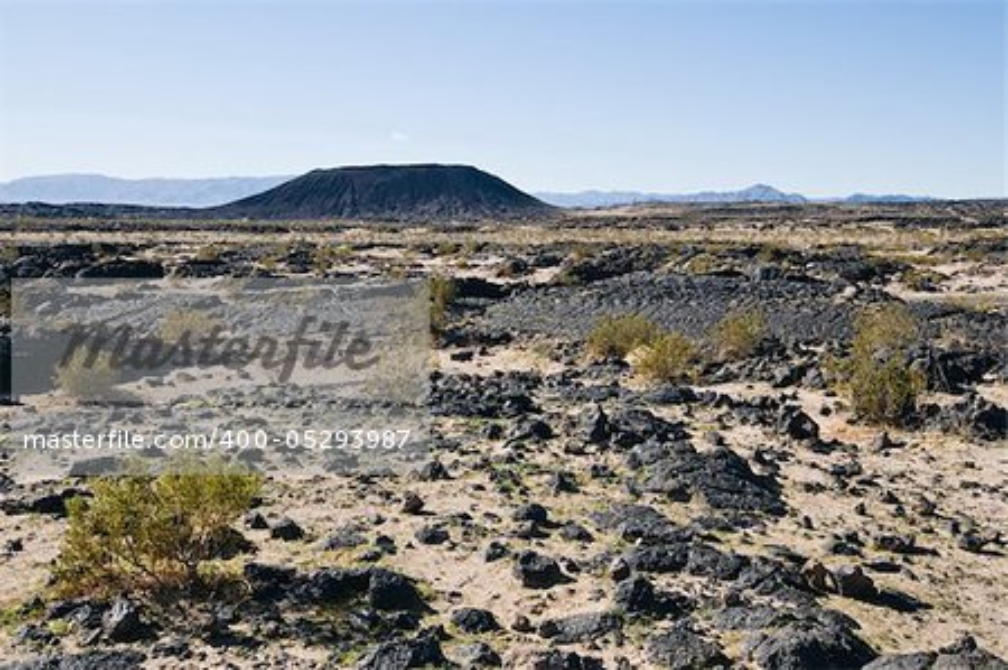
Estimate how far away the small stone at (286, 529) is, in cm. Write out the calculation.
Opposite edges: (269, 531), (304, 531)
True size ≈ 38.8 cm
Apparent size = 304 - 269 = 35 px
Focal length ≈ 980 px
Depth = focal length · true size / apparent size = 980 · 38.8 / 35 = 1086.4 cm
